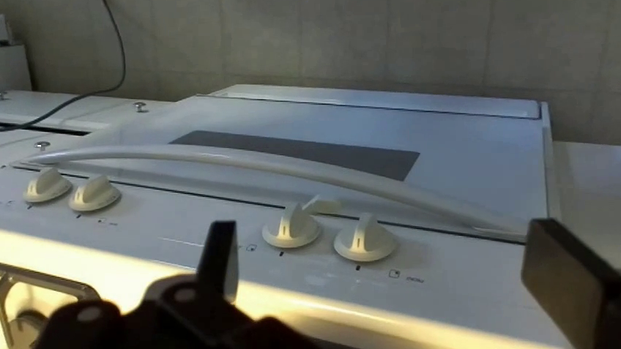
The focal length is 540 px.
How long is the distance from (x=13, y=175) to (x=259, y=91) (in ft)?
2.306

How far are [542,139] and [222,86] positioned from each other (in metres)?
0.926

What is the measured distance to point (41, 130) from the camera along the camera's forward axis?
1.217 m

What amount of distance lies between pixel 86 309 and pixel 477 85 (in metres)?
1.278

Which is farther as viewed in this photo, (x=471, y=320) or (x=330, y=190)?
(x=330, y=190)

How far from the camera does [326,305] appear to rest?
0.463 meters

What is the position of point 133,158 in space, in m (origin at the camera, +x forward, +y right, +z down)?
(0.715, -0.239, -0.022)

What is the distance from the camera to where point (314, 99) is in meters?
1.218

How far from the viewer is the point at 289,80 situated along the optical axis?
57.17 inches

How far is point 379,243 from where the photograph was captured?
1.653ft

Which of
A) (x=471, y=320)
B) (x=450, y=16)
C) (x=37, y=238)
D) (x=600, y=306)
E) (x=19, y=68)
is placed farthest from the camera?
(x=19, y=68)

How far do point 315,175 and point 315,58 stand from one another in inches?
33.34

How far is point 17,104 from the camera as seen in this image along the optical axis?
142.9 centimetres

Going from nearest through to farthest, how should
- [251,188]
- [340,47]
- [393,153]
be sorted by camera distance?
1. [251,188]
2. [393,153]
3. [340,47]

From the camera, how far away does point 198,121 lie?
101.8 cm

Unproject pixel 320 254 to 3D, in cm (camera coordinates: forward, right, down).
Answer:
(51.4, 0.9, 7.7)

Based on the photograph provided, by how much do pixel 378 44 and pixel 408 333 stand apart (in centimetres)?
100.5

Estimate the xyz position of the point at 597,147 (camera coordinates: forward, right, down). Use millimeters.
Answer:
(1051, 546, -52)

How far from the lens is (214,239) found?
14.1 centimetres

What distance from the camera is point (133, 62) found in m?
1.622

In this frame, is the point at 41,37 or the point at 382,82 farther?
the point at 41,37

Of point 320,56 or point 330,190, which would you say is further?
point 320,56

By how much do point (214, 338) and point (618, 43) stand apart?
4.210ft
